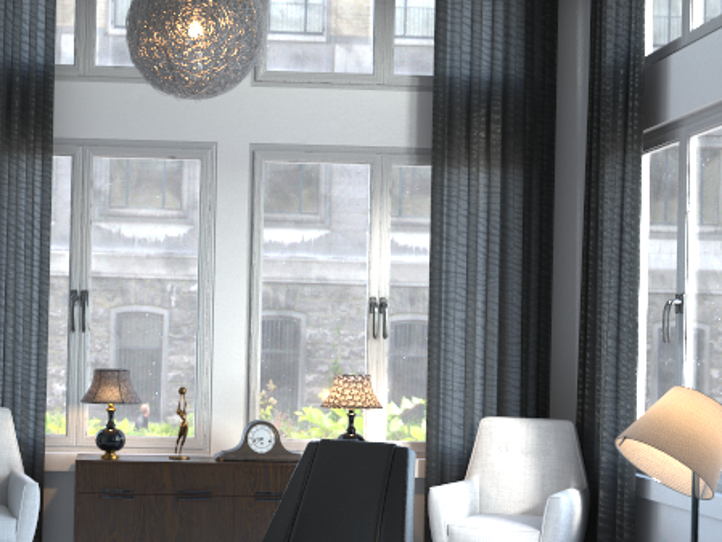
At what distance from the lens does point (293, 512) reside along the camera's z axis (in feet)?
14.9

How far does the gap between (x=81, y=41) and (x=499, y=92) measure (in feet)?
6.49

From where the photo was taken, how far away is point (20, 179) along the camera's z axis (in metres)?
6.49

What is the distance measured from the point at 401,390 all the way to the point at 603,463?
1075 mm

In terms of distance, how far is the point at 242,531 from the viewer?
244 inches

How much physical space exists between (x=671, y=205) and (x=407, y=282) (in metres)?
1.31

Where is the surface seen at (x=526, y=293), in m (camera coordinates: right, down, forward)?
(0.76, 0.11, 6.81)

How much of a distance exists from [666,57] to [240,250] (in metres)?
2.06

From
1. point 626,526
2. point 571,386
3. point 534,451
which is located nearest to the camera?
point 626,526

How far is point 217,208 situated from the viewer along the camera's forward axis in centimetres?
674

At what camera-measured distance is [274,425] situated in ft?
22.2

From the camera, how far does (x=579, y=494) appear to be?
20.7 ft

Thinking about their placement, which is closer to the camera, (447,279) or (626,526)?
(626,526)

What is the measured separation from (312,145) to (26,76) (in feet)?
4.55

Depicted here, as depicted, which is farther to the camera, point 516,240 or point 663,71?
point 516,240

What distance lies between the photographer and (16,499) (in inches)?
230

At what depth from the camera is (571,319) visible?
7.00 meters

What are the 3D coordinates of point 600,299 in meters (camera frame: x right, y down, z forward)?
(1.06, 0.13, 6.55)

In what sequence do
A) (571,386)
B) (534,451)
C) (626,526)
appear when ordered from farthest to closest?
(571,386)
(534,451)
(626,526)

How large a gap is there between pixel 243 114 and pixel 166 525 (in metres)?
1.98

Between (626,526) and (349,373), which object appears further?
(349,373)

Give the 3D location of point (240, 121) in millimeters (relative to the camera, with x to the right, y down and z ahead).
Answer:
(-573, -708, 6779)

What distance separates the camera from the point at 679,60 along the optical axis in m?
6.02
